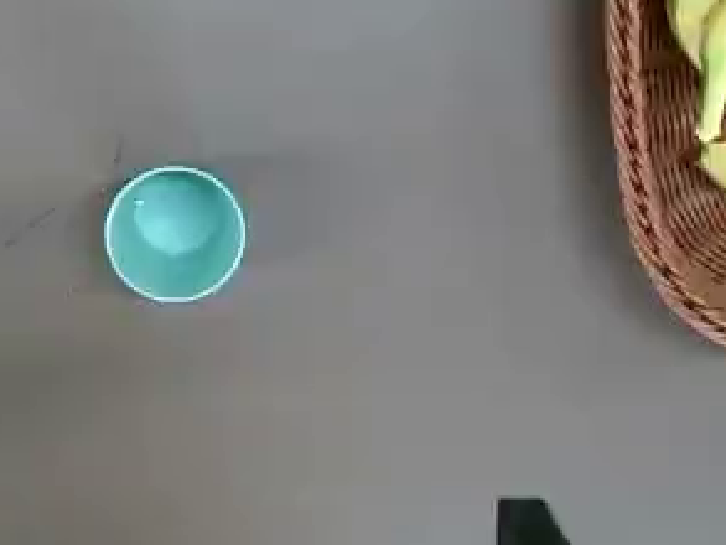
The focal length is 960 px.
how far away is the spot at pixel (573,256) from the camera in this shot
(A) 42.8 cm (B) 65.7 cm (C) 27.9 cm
B
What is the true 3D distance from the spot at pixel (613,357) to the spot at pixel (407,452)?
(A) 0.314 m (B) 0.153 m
B
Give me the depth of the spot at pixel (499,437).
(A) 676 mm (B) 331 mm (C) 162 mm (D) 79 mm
A
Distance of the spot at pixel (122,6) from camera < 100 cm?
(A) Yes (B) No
A
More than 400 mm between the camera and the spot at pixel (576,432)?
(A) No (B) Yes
B
